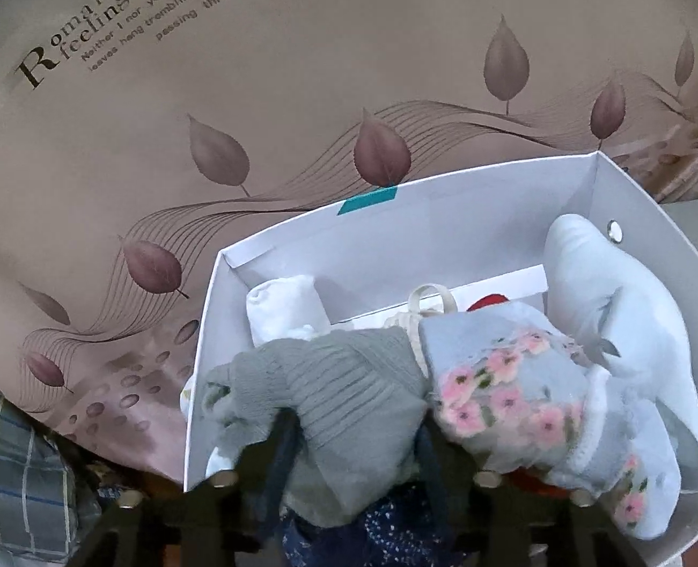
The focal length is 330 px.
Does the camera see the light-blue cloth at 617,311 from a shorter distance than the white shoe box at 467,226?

Yes.

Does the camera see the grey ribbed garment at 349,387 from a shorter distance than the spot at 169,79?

Yes.

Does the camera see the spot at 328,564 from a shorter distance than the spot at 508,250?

Yes.

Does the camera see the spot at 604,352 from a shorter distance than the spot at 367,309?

Yes.

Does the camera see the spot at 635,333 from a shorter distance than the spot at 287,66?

Yes.

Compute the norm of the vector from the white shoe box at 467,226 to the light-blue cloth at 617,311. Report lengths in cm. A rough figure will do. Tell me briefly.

About 13 centimeters, straight-line.

